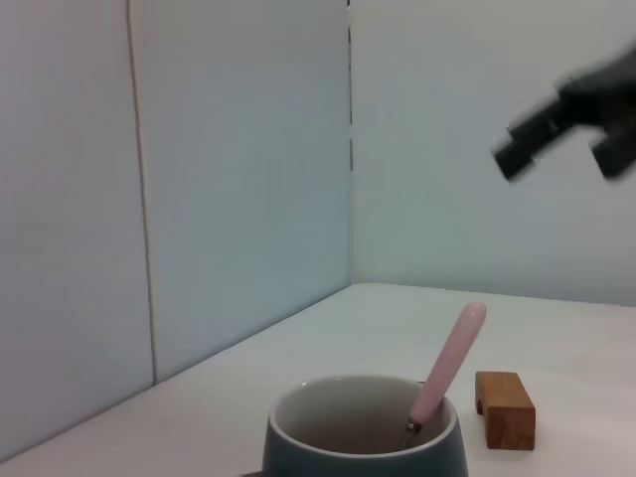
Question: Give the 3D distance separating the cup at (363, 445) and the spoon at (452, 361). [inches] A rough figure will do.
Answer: Roughly 2 inches.

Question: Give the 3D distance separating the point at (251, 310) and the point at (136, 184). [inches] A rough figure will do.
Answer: Roughly 8 inches.

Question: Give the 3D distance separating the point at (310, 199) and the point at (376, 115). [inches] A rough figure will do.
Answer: Roughly 6 inches.

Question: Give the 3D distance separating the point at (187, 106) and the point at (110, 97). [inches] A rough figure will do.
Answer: Roughly 3 inches.

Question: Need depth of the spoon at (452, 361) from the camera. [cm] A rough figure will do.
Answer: Roughly 26 centimetres.

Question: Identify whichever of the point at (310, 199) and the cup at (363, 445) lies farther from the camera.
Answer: The point at (310, 199).

